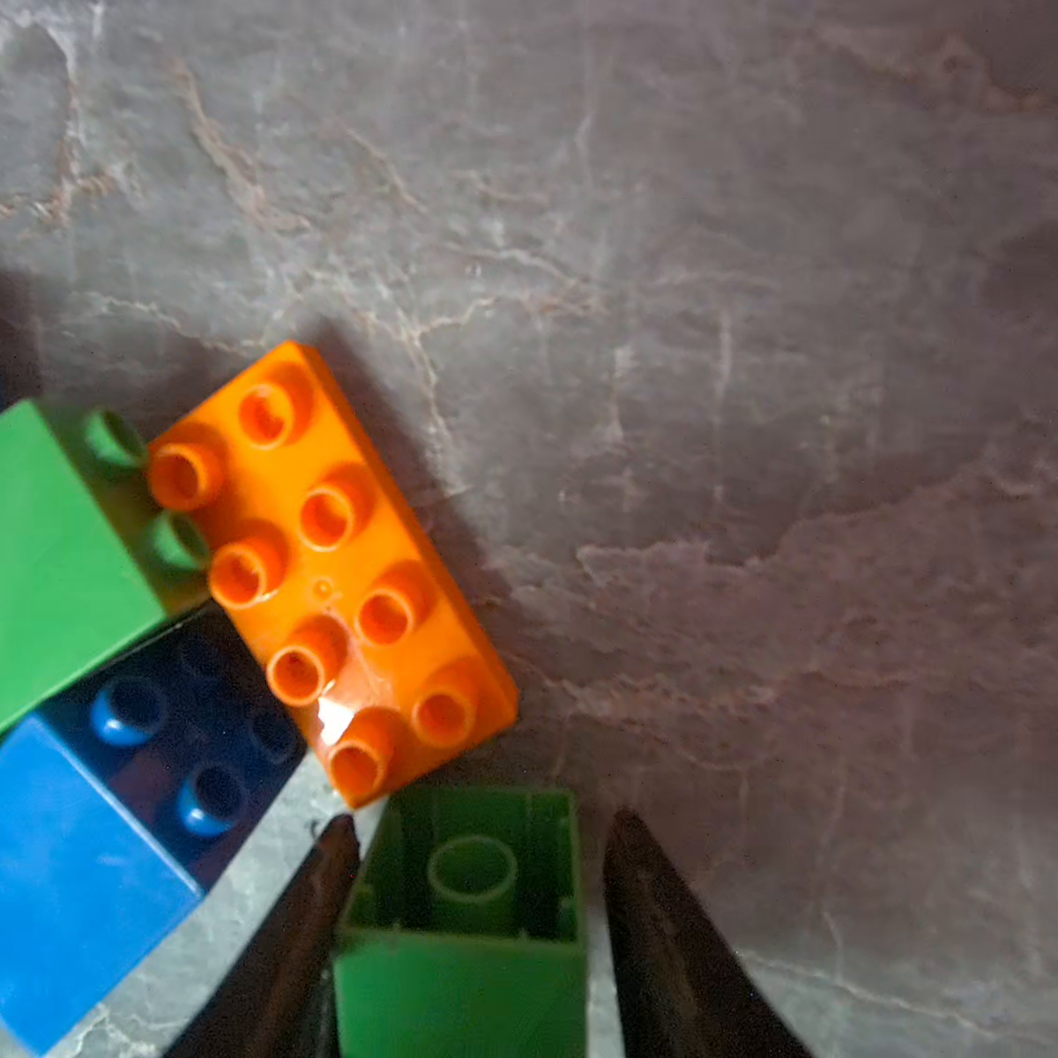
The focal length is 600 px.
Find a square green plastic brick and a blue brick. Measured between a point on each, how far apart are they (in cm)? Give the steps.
Square green plastic brick: pixel (23, 556), depth ≈ 7.6 cm
Blue brick: pixel (58, 868), depth ≈ 7.8 cm
Offset in the image plane ≈ 3.8 cm
Depth offset = 7.8 - 7.6 = 0.2 cm
Straight-line distance = √(offset in the image plane² + depth offset²) = √(3.8² + 0.2²) = 3.8 cm
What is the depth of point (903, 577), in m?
0.09
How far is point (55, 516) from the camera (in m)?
0.08
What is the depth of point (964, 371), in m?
0.09
